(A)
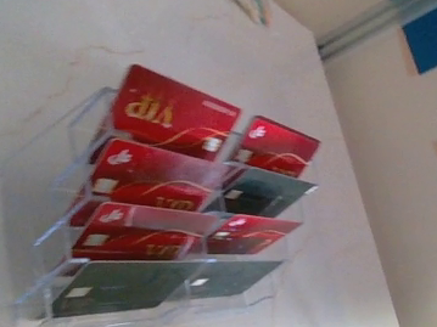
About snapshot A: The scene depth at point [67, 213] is 24 cm.
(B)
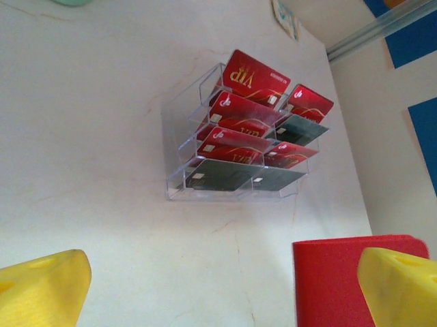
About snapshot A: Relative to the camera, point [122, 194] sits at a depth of 26 cm.
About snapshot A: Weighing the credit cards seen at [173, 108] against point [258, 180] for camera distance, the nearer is the credit cards seen at [173, 108].
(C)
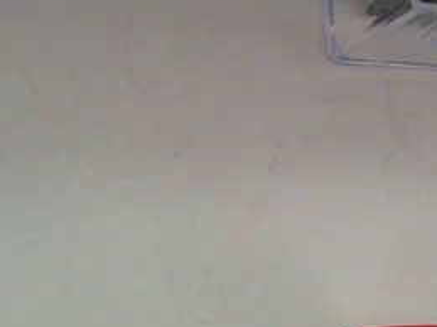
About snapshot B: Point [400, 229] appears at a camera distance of 63 cm.
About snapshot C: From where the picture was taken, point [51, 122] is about 13 cm away.
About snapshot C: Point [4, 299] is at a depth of 13 cm.
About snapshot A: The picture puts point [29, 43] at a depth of 35 cm.
